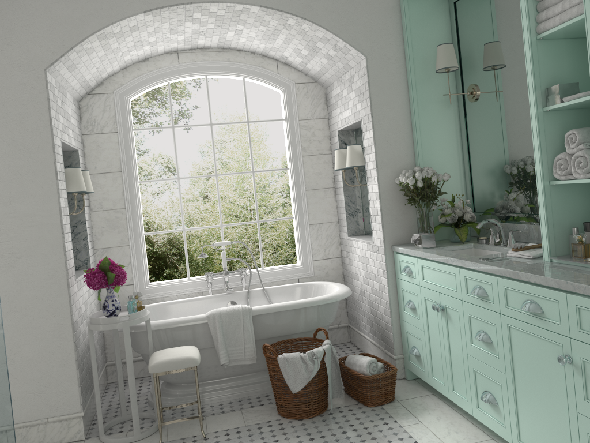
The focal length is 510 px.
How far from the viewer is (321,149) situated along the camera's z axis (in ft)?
17.9

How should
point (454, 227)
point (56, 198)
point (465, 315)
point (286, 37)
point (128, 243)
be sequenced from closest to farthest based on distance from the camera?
1. point (465, 315)
2. point (56, 198)
3. point (454, 227)
4. point (286, 37)
5. point (128, 243)

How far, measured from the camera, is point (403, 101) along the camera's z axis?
437 cm

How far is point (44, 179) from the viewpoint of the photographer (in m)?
3.74

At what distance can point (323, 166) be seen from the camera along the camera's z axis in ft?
17.9

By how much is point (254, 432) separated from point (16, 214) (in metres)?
2.32

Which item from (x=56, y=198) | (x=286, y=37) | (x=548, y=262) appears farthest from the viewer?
(x=286, y=37)

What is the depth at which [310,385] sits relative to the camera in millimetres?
3758

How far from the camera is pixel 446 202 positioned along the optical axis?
4.39 meters

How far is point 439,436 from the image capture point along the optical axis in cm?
333

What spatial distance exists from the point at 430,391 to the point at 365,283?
1.18 meters

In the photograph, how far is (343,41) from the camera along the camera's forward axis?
14.0ft

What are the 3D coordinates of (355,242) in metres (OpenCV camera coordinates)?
(0.59, 0.42, 5.03)

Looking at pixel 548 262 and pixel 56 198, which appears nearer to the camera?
pixel 548 262

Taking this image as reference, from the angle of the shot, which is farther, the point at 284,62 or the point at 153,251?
the point at 153,251

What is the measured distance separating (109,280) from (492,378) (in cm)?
269

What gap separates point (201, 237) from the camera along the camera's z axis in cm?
1020

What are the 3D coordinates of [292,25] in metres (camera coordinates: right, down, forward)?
(-0.02, -1.49, 4.35)

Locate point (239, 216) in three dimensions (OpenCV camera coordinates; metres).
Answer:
(-1.13, 0.34, 10.36)

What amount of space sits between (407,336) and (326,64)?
2.59 m

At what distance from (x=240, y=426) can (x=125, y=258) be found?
6.86ft

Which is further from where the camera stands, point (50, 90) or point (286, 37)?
point (286, 37)

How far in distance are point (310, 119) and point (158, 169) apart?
5408 mm
